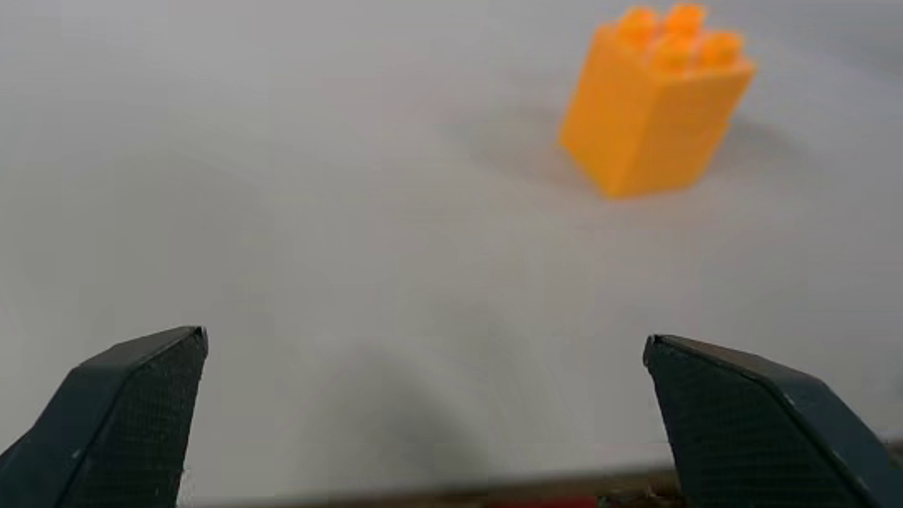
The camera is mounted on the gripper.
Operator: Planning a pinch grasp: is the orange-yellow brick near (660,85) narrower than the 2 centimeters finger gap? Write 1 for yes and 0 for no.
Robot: 0
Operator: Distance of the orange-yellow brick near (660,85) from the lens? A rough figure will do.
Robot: 0.16 meters.
